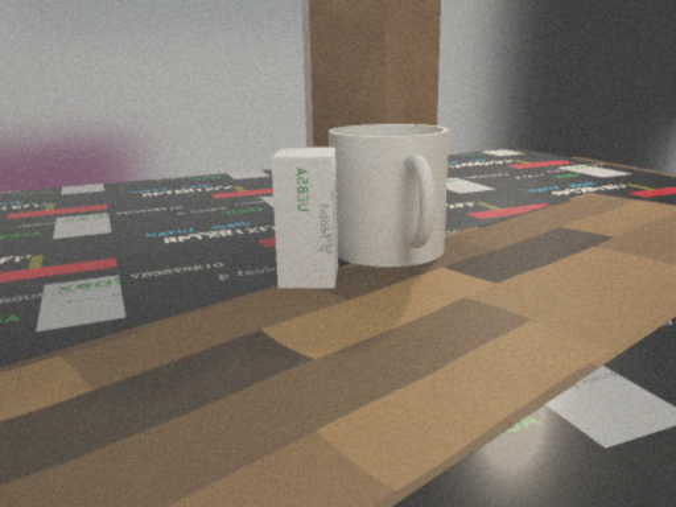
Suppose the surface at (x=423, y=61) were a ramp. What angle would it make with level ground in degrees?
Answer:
90
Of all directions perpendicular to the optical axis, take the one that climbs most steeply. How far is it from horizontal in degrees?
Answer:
72
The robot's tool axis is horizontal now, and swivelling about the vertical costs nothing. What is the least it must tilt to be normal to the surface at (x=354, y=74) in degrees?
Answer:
0
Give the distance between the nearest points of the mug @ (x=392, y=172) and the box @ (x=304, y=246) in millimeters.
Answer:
15
